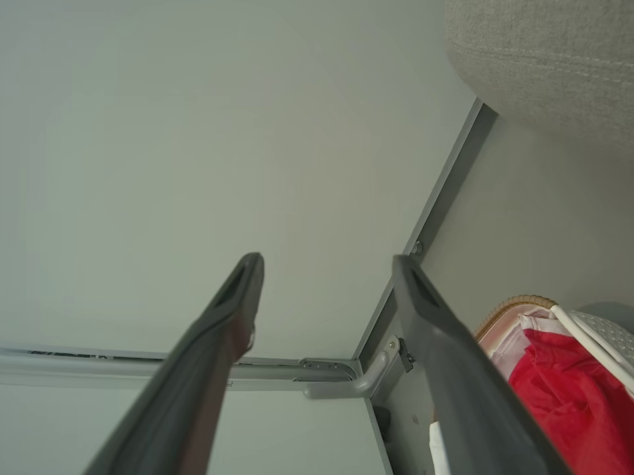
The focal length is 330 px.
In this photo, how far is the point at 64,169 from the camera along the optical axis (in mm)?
561

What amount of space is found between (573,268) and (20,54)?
881 mm

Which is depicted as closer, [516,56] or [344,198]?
[516,56]

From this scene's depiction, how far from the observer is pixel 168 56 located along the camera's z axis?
50.7 cm

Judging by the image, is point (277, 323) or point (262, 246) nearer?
point (262, 246)

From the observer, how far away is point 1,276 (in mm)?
647

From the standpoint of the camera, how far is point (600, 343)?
292mm

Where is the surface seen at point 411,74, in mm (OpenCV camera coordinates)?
(170, -291, 577)

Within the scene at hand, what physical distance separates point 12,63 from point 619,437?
2.849ft

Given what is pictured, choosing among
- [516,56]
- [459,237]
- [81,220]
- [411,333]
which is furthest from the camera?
[459,237]

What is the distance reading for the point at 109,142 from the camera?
1.816ft

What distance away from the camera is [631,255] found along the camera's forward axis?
40.2 cm

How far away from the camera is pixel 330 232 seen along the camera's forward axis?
2.385 ft

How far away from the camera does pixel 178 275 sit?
72.5 cm

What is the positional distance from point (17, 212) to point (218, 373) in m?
0.739

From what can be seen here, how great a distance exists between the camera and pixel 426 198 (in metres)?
0.720

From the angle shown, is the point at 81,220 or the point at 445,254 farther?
the point at 445,254

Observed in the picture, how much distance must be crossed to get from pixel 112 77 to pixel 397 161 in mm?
522

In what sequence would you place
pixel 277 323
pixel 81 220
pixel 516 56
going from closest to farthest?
pixel 516 56 < pixel 81 220 < pixel 277 323

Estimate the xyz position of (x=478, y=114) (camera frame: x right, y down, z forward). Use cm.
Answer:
(31.5, -24.0, 63.0)

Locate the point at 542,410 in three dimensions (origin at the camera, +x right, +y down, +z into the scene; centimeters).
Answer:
(25.6, 19.8, 36.2)

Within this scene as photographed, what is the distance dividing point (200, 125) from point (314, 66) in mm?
222

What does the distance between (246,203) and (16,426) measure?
61.3 cm
